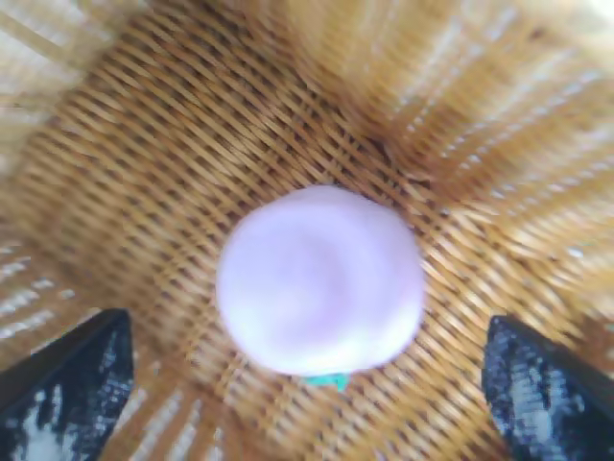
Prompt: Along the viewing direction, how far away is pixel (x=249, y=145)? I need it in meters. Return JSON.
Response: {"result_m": 0.176}

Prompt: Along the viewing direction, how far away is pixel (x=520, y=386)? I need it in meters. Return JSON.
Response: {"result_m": 0.105}

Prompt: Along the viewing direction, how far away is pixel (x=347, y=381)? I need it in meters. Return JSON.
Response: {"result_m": 0.175}

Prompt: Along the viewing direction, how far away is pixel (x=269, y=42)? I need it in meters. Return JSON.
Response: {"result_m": 0.172}

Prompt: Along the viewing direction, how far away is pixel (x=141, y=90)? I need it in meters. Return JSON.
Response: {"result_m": 0.177}

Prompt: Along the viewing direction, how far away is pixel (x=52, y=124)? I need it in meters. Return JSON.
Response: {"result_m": 0.177}

